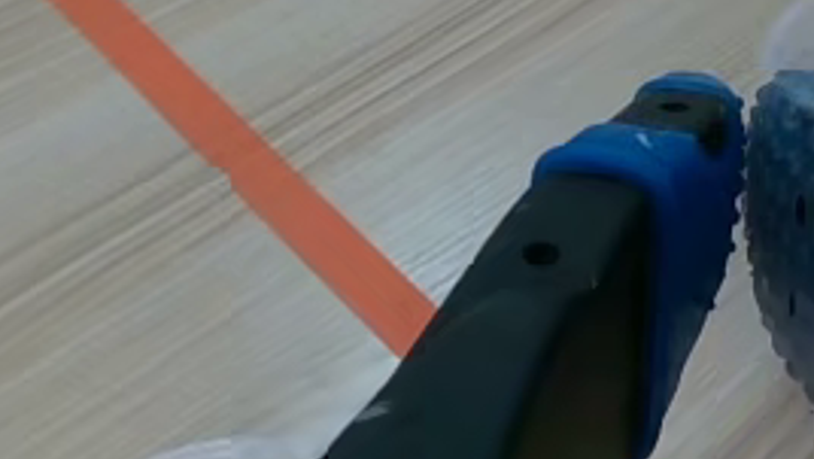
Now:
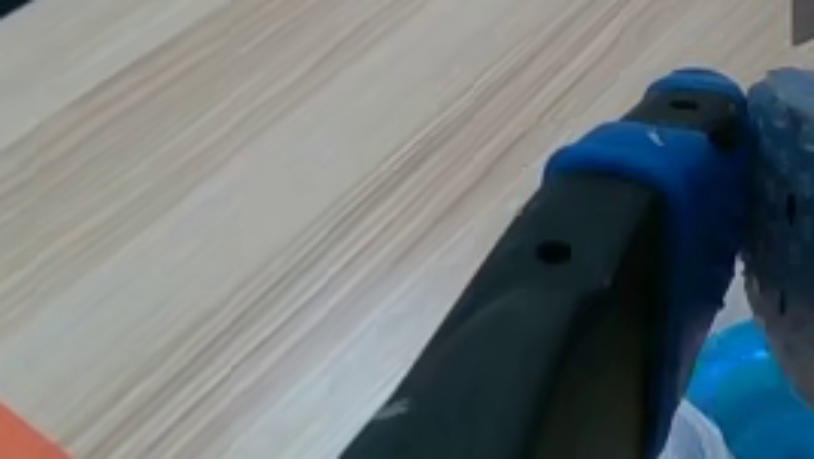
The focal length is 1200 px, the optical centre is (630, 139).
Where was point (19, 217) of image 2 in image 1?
out of view
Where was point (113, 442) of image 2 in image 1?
[289, 124]
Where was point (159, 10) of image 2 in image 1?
out of view
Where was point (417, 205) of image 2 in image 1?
out of view
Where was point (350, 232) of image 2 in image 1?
out of view
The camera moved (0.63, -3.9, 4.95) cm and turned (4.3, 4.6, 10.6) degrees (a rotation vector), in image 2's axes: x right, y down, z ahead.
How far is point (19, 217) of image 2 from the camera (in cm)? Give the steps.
In image 1: out of view, so can't triangulate
Estimated depth ≈ 41.1 cm
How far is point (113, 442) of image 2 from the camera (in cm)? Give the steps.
In image 1: (289, 124)
Lens distortion: small
With the camera's turn undone = (289, 124) rotated by (-4.3, -4.6, -10.6) degrees = (193, 289)
Disparity in y = 289 − 442 = -153 px
Pixels from centre = 289 − 139 = 150 px
Depth = (focal length × move down − pixels from centre × move ahead) / disparity = (1200 × (-3.9) − 150 × 4.95) / (-153) = (-4680 − 742.5) / (-153) = -5422.5 / (-153) = 35.4 cm
